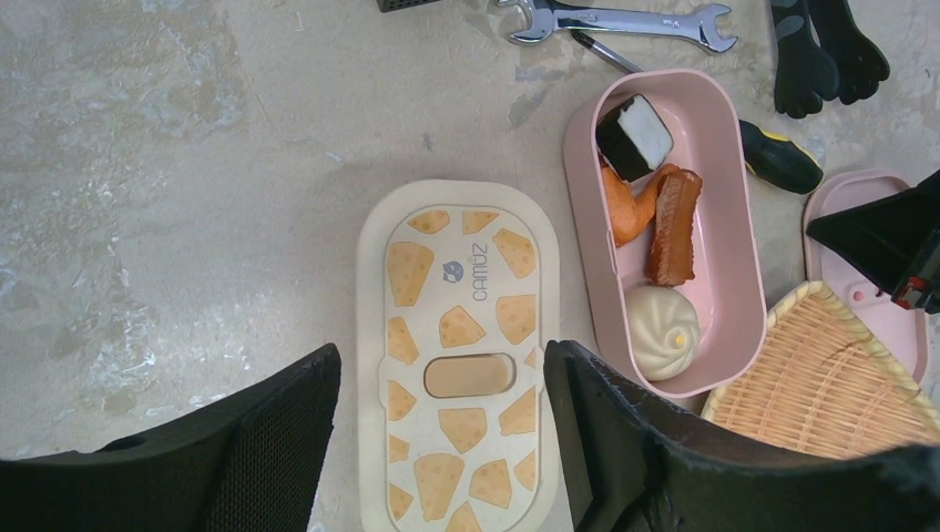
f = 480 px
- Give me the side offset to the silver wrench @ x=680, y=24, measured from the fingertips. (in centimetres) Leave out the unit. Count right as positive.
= 14.4
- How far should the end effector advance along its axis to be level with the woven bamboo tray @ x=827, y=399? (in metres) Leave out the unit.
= 0.076
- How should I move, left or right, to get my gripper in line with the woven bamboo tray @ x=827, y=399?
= right
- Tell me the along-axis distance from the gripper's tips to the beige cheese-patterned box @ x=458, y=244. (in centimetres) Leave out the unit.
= 8.0
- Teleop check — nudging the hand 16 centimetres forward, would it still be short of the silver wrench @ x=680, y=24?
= Yep
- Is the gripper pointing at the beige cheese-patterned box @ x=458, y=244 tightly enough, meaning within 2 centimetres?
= Nope
